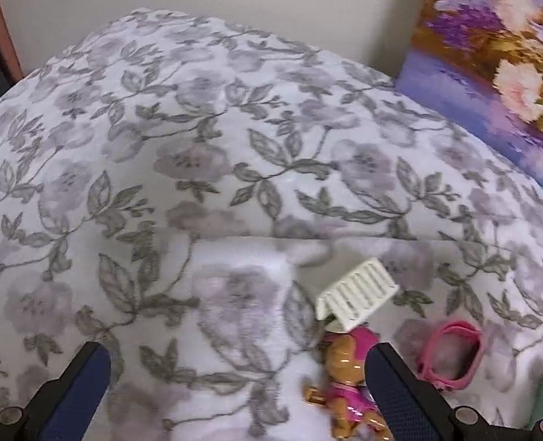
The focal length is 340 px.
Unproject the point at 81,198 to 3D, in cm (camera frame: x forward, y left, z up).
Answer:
(28.1, 17.8, 2.5)

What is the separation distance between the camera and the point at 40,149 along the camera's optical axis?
1.033ft

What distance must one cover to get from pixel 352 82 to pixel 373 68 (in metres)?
0.09

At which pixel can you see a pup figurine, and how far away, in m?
[344, 384], 0.198 m

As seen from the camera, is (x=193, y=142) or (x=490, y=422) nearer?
(x=490, y=422)

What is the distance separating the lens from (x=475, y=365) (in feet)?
0.69

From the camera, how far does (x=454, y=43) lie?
0.32 meters

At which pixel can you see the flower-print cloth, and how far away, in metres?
(128, 183), 0.293 metres

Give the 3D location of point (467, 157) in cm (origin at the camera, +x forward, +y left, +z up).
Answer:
(35.4, -23.8, 8.1)

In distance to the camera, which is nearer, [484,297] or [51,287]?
[51,287]

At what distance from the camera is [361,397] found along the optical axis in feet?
0.63

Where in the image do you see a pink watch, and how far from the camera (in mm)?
(453, 357), 230 mm

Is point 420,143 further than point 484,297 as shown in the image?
Yes

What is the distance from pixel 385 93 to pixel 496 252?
0.791ft

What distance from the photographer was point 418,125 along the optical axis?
372 mm

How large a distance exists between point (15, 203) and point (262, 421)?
12.33 inches

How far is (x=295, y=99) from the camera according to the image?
1.226 ft

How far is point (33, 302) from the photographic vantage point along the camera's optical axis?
0.731 ft

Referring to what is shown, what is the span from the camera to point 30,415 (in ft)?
0.19

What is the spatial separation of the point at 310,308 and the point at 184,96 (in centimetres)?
27.7
